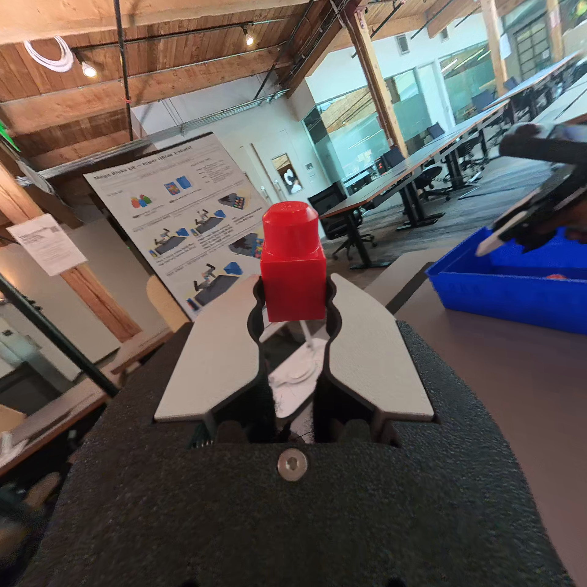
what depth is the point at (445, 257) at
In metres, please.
0.55
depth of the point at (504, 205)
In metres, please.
2.53
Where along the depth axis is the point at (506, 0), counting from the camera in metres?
4.50
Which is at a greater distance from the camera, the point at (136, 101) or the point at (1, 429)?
point at (136, 101)
